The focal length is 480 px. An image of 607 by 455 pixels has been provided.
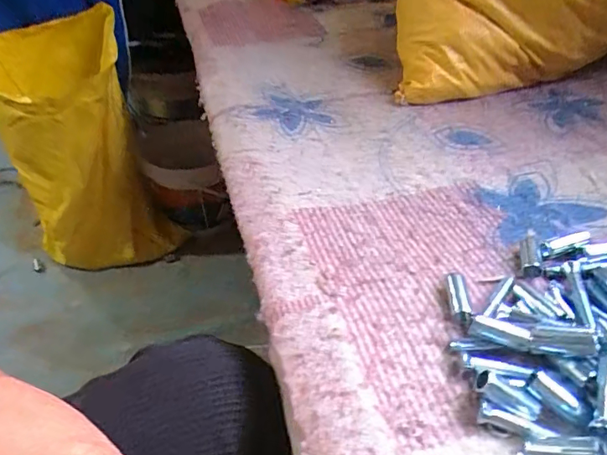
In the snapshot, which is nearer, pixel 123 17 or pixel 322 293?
pixel 322 293

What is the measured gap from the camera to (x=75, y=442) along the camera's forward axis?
226mm

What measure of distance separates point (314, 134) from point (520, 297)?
0.822 feet

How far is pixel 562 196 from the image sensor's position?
390 millimetres

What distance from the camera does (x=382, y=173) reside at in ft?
1.41

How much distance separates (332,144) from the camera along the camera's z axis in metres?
0.46

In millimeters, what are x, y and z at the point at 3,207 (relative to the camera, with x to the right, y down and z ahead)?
(-706, -48, 1153)

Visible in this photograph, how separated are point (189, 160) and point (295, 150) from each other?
0.72m

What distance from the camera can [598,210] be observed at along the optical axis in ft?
1.24

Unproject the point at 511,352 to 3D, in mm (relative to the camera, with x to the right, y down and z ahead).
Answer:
(119, 72, 277)

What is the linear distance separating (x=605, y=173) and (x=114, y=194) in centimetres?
86.1

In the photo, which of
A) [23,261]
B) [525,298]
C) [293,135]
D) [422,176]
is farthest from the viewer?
[23,261]

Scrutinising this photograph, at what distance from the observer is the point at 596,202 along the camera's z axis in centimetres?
38.1

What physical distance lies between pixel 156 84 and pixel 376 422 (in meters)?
0.96

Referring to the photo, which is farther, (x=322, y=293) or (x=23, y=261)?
(x=23, y=261)

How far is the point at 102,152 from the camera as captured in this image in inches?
37.08

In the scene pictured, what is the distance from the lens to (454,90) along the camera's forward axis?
0.50 m

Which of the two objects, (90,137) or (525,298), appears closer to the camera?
(525,298)

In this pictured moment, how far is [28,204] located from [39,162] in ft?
1.22

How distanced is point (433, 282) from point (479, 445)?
0.11 m

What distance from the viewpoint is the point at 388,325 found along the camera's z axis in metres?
0.30

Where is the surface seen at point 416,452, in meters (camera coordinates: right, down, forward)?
(0.055, 0.110, 0.239)

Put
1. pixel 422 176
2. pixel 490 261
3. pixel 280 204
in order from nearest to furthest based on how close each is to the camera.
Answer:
pixel 490 261
pixel 280 204
pixel 422 176
